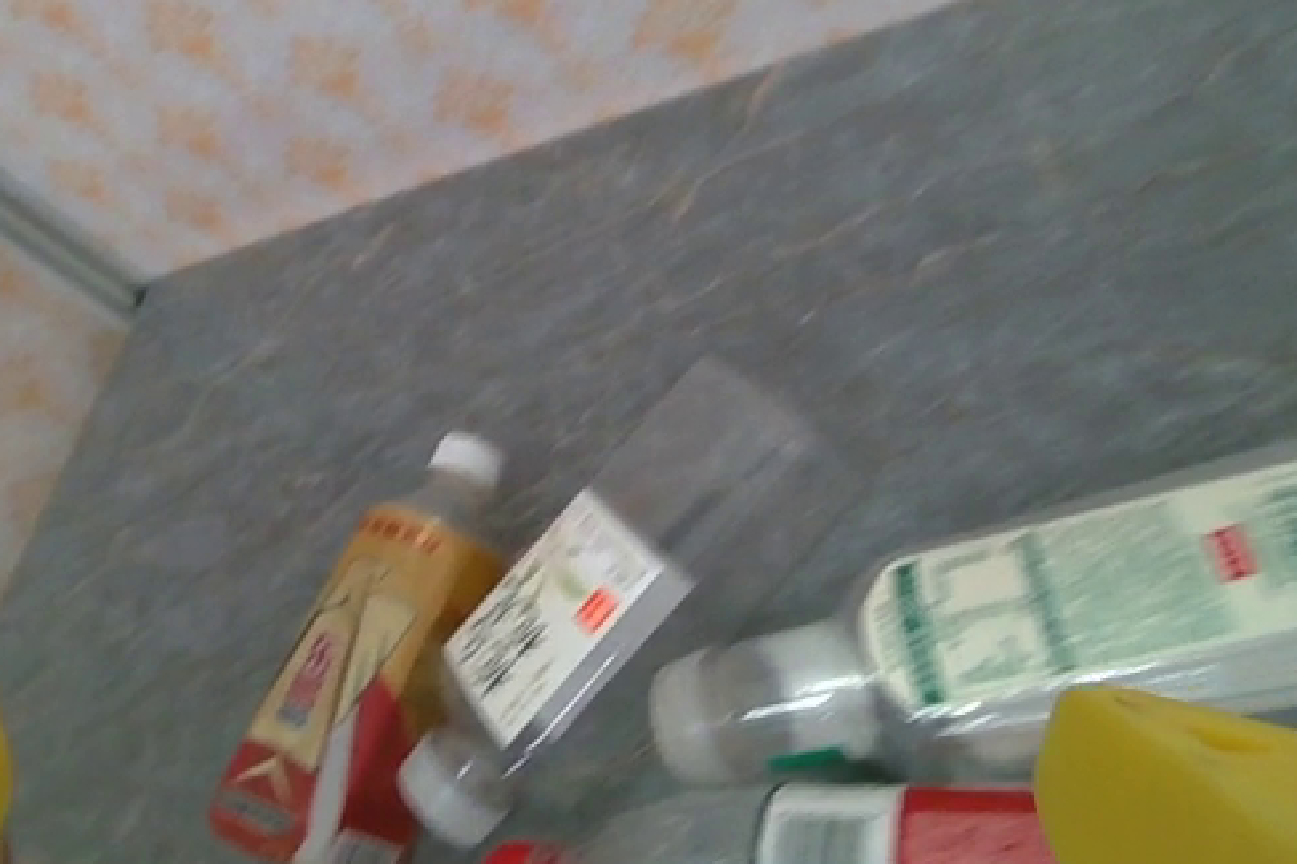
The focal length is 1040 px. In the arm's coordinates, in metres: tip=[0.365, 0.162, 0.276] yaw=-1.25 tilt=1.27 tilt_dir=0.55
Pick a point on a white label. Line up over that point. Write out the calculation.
White label: pixel (575, 631)
Spot straight below the gripper: below the image
Offset right in the image ~ -0.123 m
Offset up in the image ~ 0.131 m
Image right, in the arm's axes = (cos(yaw), sin(yaw)) = (cos(-1.25), sin(-1.25)) = (0.315, -0.949)
Image up, in the arm's axes = (-sin(yaw), cos(yaw)) = (0.949, 0.315)
Move = offset right * image right + offset up * image up = -0.123 * (0.315, -0.949) + 0.131 * (0.949, 0.315) = (0.086, 0.158) m
Target = tip + move = (0.365, 0.162) + (0.086, 0.158) = (0.451, 0.320) m
Distance to move = sqrt(0.086**2 + 0.158**2) = 0.180 m
Lined up already (within 0.02 m)? 0.180 >= 0.02, so no
